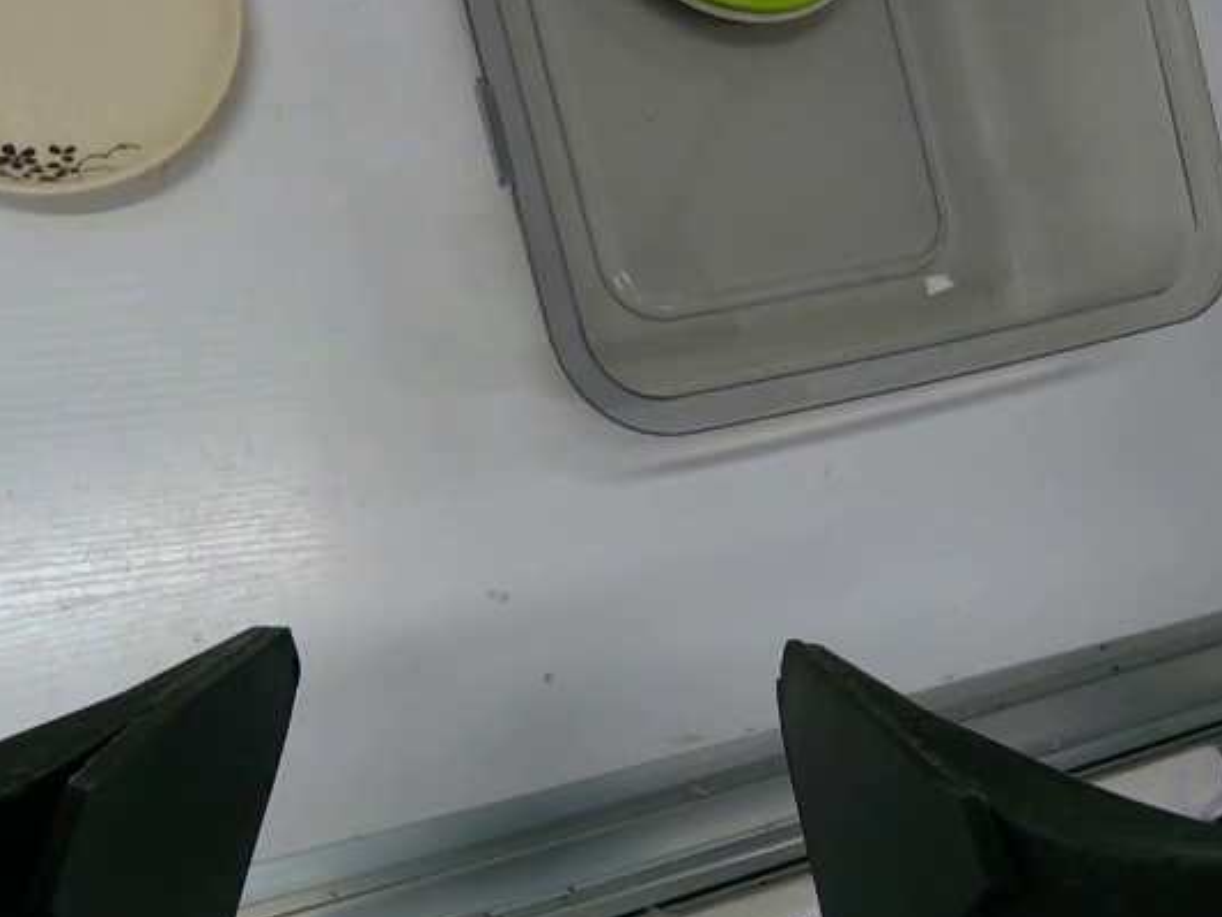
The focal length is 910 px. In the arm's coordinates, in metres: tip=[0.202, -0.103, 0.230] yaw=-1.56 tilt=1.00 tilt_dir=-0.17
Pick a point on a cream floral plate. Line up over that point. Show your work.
Cream floral plate: pixel (33, 95)
Spot straight below the gripper: (402, 642)
Error right in the image ≈ -0.144 m
Error up in the image ≈ 0.203 m
Image right, in the arm's axes = (cos(yaw), sin(yaw)) = (cos(-1.56), sin(-1.56)) = (0.011, -1.000)
Image up, in the arm's axes = (-sin(yaw), cos(yaw)) = (1.000, 0.011)
Move = error right × image right + error up × image up = -0.144 × (0.011, -1.000) + 0.203 × (1.000, 0.011) = (0.201, 0.146) m
Goal = tip + move = (0.202, -0.103) + (0.201, 0.146) = (0.403, 0.043) m
Length of the move = √(0.201² + 0.146²) = 0.248 m
Already lined up (within 0.02 m)? 0.248 ≥ 0.02, so no
